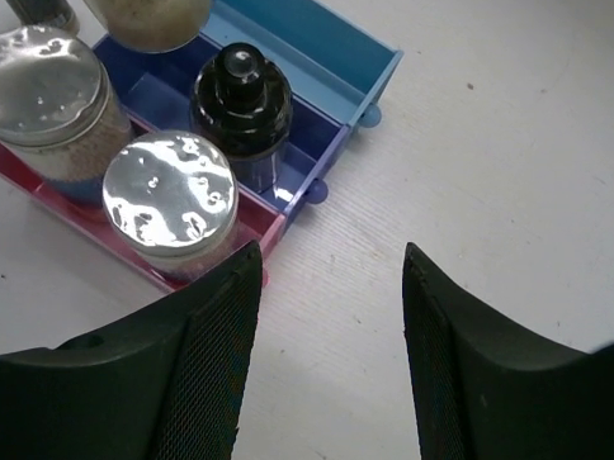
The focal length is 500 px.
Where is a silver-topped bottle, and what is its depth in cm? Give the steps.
Location: (169, 185)
Edges: (129, 244), (225, 158)
Span in the image = sqrt((225 - 129)^2 + (244 - 158)^2) = 129 px
Actual span: about 5.6 cm
Depth = focal length * actual span / span in the image = 500 * 5.6 / 129 = 21.7 cm
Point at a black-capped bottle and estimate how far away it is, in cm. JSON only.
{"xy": [242, 95], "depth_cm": 26.1}
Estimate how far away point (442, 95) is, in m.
0.44
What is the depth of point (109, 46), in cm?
33.0
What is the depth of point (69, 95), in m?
0.22
